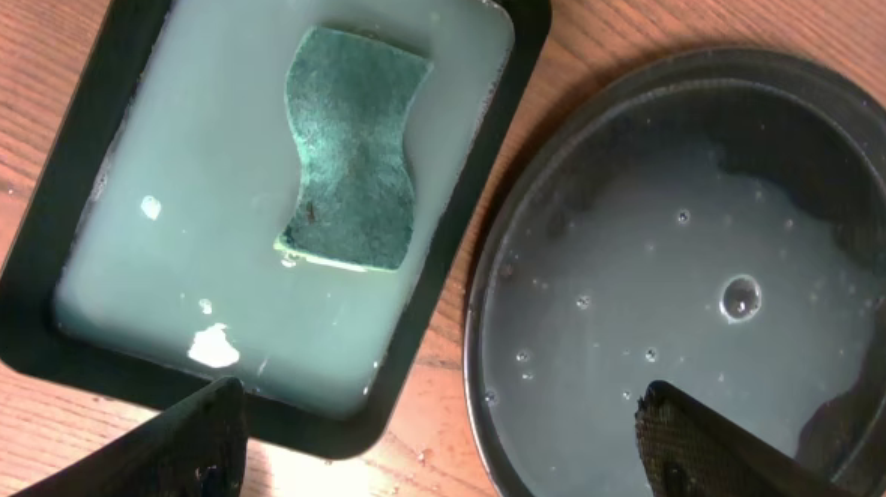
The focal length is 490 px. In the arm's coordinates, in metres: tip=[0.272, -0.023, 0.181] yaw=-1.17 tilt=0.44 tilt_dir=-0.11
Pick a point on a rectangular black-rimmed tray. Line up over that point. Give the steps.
Rectangular black-rimmed tray: pixel (99, 143)
Spot straight below the gripper: (367, 270)
Error right in the picture ≈ -0.130 m
Error up in the picture ≈ 0.066 m
Picture right, in the arm's axes = (cos(yaw), sin(yaw)) = (cos(-1.17), sin(-1.17)) = (0.390, -0.921)
Picture up, in the arm's axes = (-sin(yaw), cos(yaw)) = (0.921, 0.390)
Move = error right · picture right + error up · picture up = -0.130 · (0.390, -0.921) + 0.066 · (0.921, 0.390) = (0.010, 0.145) m
Target = tip + move = (0.272, -0.023) + (0.010, 0.145) = (0.282, 0.122) m
Distance to move = √(0.010² + 0.145²) = 0.145 m
Lined up to begin with (within 0.02 m)? 0.145 ≥ 0.02, so no
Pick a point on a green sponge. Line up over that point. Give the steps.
Green sponge: pixel (353, 147)
Spot straight below the gripper: (367, 270)
Error right in the picture ≈ -0.009 m
Error up in the picture ≈ 0.066 m
Picture right, in the arm's axes = (cos(yaw), sin(yaw)) = (cos(-1.17), sin(-1.17)) = (0.390, -0.921)
Picture up, in the arm's axes = (-sin(yaw), cos(yaw)) = (0.921, 0.390)
Move = error right · picture right + error up · picture up = -0.009 · (0.390, -0.921) + 0.066 · (0.921, 0.390) = (0.057, 0.034) m
Target = tip + move = (0.272, -0.023) + (0.057, 0.034) = (0.329, 0.011) m
Distance to move = √(0.057² + 0.034²) = 0.066 m
Lined up to begin with (within 0.02 m)? 0.066 ≥ 0.02, so no
